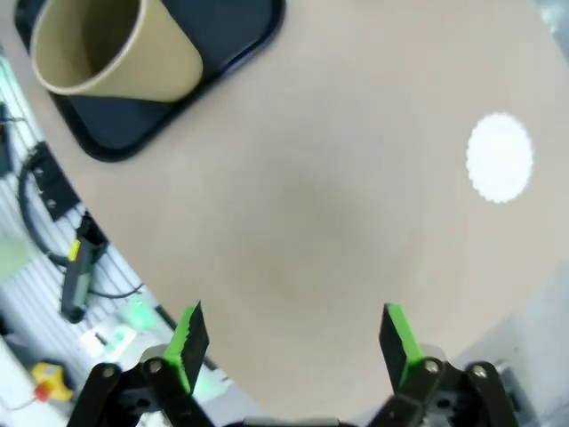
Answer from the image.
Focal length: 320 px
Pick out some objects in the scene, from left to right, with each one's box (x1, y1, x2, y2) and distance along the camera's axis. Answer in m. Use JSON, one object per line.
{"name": "black tray", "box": [14, 0, 285, 162], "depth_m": 0.274}
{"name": "beige cup", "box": [31, 0, 203, 101], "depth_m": 0.140}
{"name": "black handheld tool", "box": [60, 213, 108, 324], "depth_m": 0.435}
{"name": "white scalloped coaster", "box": [466, 112, 533, 204], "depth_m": 0.298}

